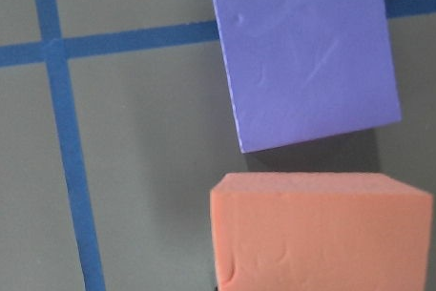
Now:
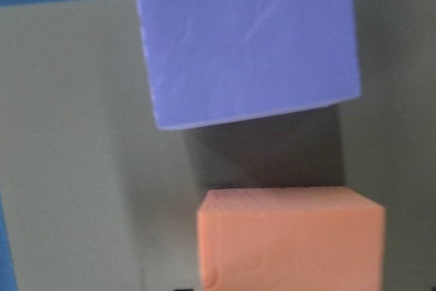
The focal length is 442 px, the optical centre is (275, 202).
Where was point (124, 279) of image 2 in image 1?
[196, 281]
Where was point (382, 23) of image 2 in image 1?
[410, 57]
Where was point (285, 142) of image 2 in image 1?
[331, 160]
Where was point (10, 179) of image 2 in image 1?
[101, 199]
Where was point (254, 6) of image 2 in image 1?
[315, 54]
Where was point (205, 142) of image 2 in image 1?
[263, 163]
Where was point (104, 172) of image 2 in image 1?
[178, 190]
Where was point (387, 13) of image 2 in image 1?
[414, 49]
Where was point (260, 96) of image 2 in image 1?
[321, 124]
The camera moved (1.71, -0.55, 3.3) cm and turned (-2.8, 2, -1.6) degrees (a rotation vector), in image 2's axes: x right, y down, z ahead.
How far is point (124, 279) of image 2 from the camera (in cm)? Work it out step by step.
Same point in image 1: (196, 281)
Lens distortion: small
Without the rotation = (196, 281) rotated by (2.8, -2, 1.6) degrees = (179, 257)
Shift in x = 179 - 124 = 55 px
Pixels from centre = 179 - 275 = -96 px
Depth = (focal length * move right - pixels from centre * move ahead) / shift = (442 * 1.71 - (-96) * 3.3) / 55 = (755.82 - (-316.8)) / 55 = 1072.62 / 55 = 19.5 cm
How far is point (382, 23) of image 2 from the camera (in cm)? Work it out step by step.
Same point in image 1: (410, 57)
Lens distortion: small
Without the rotation = (410, 57) rotated by (2.8, -2, 1.6) degrees = (400, 38)
Shift in x = 400 - 382 = 18 px
Pixels from centre = 400 - 275 = 125 px
Depth = (focal length * move right - pixels from centre * move ahead) / shift = (442 * 1.71 - 125 * 3.3) / 18 = (755.82 - 412.5) / 18 = 343.32 / 18 = 19.1 cm
